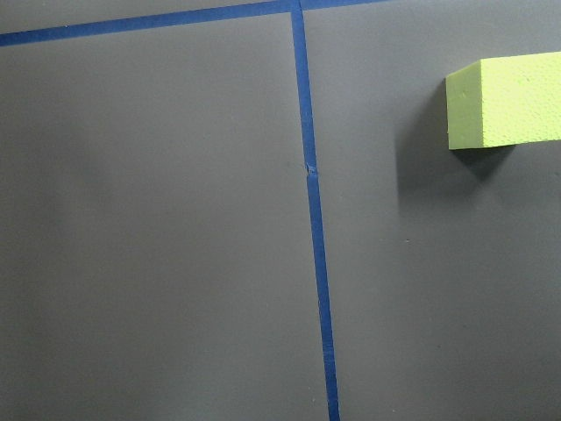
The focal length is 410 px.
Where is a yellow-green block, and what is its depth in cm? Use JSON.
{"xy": [507, 100], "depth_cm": 27.5}
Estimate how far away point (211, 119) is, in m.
0.339
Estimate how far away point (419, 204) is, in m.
0.348
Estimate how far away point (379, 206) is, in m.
0.348
